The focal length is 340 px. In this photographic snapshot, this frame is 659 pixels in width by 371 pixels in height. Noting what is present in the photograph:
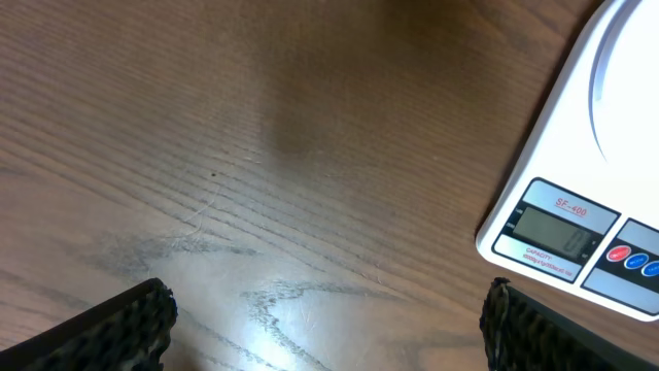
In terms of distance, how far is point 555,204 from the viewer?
0.208 meters

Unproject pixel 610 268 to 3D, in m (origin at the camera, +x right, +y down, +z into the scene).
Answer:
(0.187, 0.056, 0.223)

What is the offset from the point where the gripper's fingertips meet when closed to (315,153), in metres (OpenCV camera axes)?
(-0.010, -0.054, 0.115)

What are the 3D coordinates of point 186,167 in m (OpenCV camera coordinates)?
(-0.090, -0.011, 0.206)

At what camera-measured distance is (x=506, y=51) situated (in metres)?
0.210

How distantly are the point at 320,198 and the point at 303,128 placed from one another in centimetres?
4.6

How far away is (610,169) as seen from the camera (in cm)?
20.4

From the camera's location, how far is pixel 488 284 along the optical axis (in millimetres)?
237

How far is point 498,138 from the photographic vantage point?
0.719 ft

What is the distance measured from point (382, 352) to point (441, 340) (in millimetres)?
44

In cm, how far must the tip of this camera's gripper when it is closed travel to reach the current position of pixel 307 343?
15.8

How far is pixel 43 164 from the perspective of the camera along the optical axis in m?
0.198

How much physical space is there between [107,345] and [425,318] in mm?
210

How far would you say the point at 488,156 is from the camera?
22.1cm

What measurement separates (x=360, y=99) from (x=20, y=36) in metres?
0.196

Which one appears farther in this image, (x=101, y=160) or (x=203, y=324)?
(x=203, y=324)

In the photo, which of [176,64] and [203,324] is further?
[203,324]

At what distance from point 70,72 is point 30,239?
4.16 inches

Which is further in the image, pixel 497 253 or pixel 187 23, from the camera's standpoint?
pixel 497 253

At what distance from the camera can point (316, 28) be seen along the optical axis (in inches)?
7.81

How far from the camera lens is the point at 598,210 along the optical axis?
0.691 ft

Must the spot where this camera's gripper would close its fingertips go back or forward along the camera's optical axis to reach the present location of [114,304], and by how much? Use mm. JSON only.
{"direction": "back", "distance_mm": 20}

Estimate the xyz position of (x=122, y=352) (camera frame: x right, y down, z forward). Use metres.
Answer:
(-0.051, 0.040, 0.080)

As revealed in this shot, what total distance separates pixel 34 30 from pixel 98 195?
97 millimetres

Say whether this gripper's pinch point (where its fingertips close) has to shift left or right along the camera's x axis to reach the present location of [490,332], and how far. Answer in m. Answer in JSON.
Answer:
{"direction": "right", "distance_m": 0.048}
